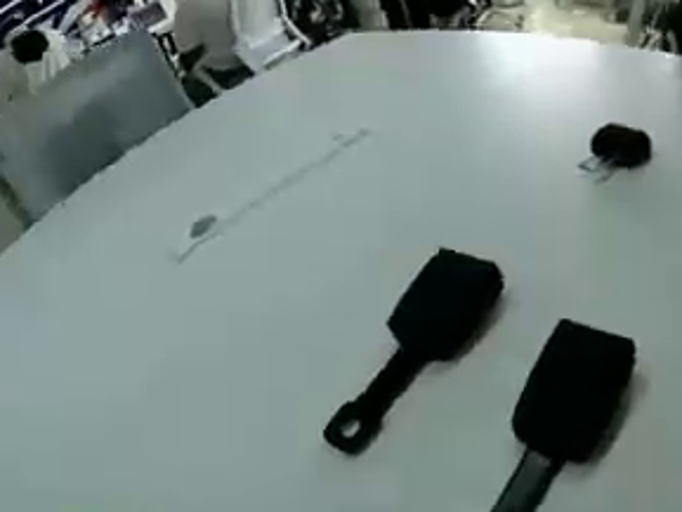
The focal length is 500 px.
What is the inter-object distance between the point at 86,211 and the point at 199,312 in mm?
524

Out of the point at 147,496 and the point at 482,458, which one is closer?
the point at 482,458

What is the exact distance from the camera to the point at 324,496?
0.27 meters

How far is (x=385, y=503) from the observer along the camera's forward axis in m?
0.25

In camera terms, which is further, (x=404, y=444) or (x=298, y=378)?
(x=298, y=378)

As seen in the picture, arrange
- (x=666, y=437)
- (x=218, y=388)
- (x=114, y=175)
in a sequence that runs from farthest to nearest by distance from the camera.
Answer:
(x=114, y=175) → (x=218, y=388) → (x=666, y=437)

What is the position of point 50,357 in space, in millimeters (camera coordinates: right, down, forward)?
(-354, 108, 523)

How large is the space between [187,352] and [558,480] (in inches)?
12.30

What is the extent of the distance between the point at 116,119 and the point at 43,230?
292 millimetres

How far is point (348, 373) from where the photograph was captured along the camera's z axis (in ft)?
1.07

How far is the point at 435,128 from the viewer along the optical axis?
0.52 meters

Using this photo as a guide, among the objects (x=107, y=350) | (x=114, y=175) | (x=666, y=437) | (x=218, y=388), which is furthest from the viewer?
(x=114, y=175)

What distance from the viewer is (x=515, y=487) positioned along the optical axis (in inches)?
8.80

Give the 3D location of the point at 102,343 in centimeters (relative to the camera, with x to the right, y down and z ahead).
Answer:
(-25.7, 8.4, 48.6)

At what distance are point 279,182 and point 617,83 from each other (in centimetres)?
39.1

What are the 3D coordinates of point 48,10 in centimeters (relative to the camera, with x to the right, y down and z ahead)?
(-229.0, -189.5, 301.8)

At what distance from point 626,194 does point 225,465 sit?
1.170 feet

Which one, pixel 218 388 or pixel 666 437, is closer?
pixel 666 437

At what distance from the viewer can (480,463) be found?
245mm

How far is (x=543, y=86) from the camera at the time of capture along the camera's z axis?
0.51m

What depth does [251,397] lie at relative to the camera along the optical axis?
1.136 ft

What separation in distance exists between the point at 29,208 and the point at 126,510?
865mm

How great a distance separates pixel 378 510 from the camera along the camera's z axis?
0.815 ft
